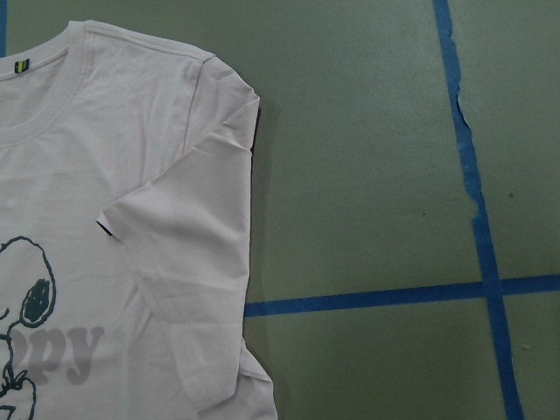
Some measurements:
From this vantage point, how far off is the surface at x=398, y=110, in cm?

roughly 28.9 centimeters

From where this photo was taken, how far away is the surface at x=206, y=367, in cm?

roughly 28.8 centimeters

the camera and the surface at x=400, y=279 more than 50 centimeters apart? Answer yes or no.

no

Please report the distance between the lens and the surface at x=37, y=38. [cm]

roughly 38.9 centimeters

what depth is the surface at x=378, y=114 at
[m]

roughly 0.293 meters

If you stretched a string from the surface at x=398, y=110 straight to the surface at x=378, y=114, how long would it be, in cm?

roughly 1.4 centimeters

